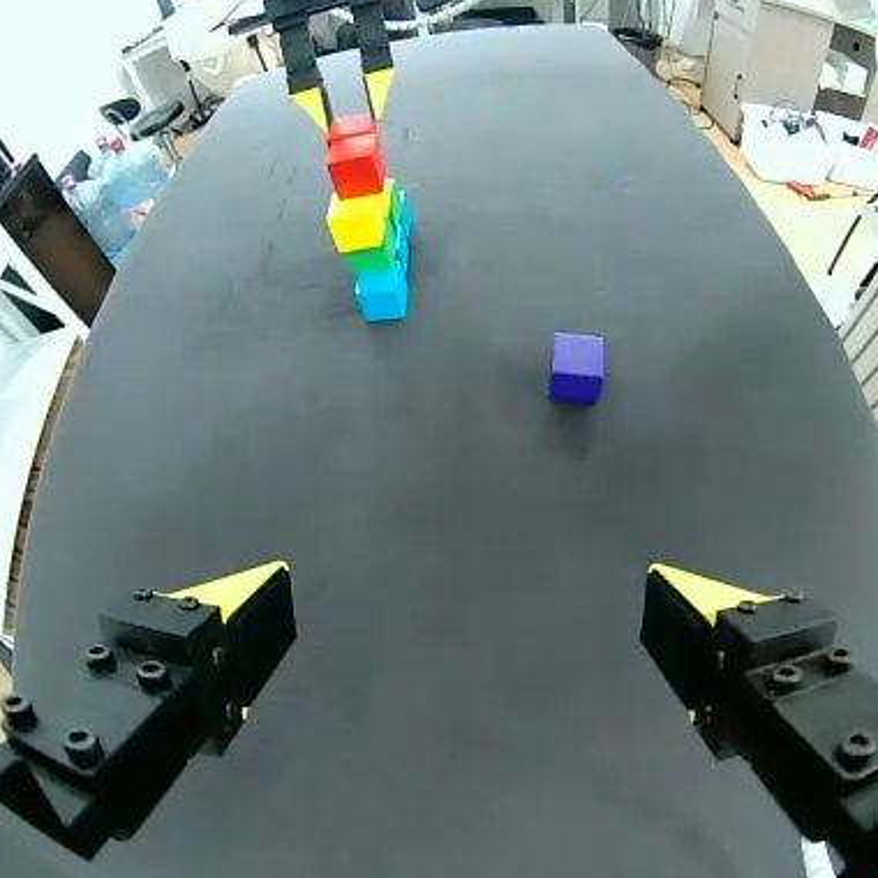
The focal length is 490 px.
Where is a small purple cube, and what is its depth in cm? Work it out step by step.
Pixel: (578, 354)
Endpoints: (575, 400), (581, 336)
Apparent size = sqrt((581 - 575)^2 + (400 - 336)^2) = 64 px
Physical size ≈ 3.9 cm
Depth = focal length * physical size / apparent size = 490 * 3.9 / 64 = 29.9 cm
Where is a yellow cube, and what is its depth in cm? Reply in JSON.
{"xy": [359, 220], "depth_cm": 28.4}
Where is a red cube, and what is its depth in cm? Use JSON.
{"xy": [354, 158], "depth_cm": 26.3}
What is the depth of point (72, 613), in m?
0.24
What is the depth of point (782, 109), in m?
1.51
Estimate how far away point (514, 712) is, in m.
0.21
